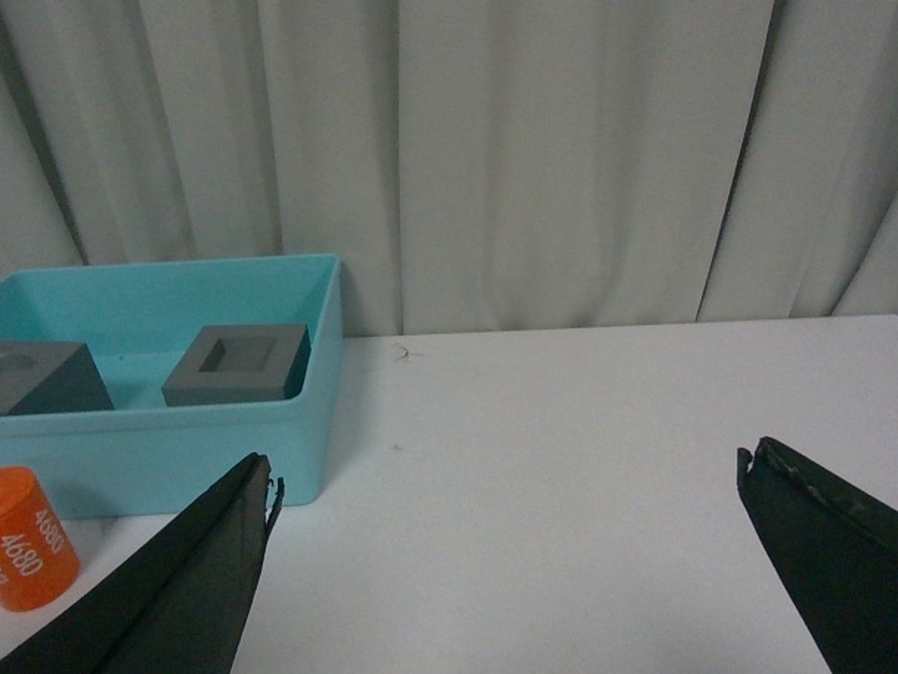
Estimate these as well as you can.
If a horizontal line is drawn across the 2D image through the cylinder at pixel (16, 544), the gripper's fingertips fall above it.
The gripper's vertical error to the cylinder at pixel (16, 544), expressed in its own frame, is 212 millimetres down.
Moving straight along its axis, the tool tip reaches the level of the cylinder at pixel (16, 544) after 154 millimetres.
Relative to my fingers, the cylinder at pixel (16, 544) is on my left.
